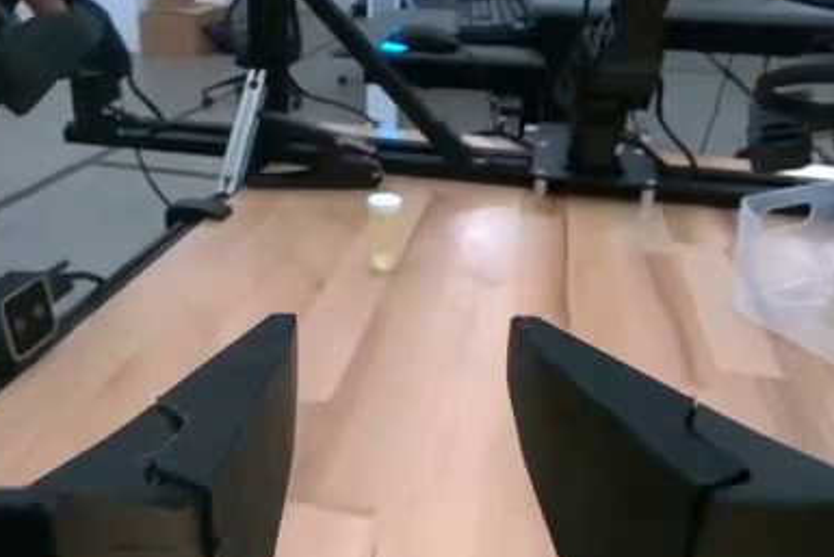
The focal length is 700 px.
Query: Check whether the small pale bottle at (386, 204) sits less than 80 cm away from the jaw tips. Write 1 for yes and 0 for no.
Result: 1
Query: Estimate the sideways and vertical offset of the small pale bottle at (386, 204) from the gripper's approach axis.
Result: right: 1.9 cm / down: 12.4 cm
